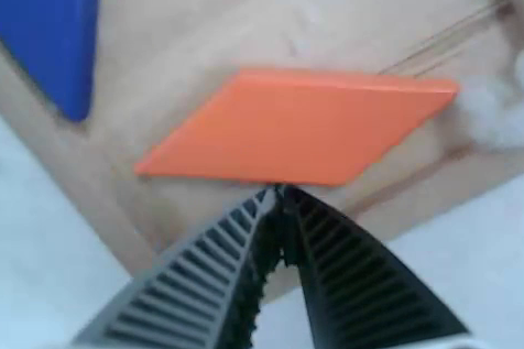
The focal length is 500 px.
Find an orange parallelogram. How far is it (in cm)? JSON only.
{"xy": [274, 126], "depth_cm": 12.4}
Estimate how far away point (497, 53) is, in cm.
12.3
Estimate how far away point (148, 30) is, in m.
0.124
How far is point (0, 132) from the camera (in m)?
0.132
